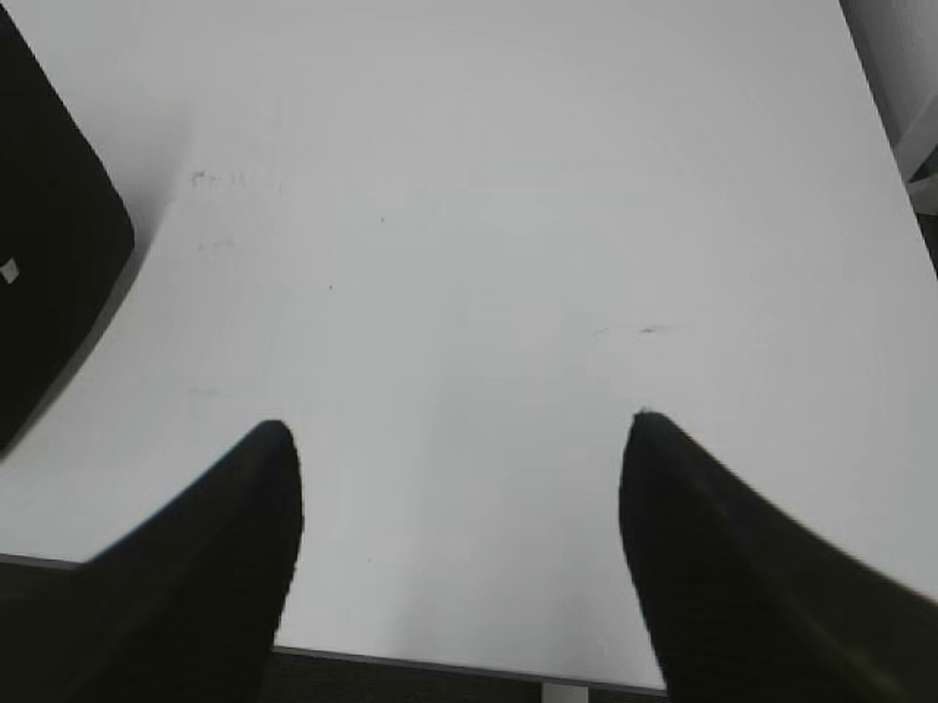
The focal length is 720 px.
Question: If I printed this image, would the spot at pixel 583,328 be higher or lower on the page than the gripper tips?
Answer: In the image, the spot at pixel 583,328 appears higher than the gripper tips.

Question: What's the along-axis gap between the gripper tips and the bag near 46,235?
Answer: 224 millimetres or so.

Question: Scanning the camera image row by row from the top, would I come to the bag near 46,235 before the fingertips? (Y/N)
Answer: Y.

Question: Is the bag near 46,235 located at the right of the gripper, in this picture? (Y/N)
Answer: N.

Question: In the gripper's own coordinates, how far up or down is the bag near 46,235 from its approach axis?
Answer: Move the gripper 26 millimetres down.

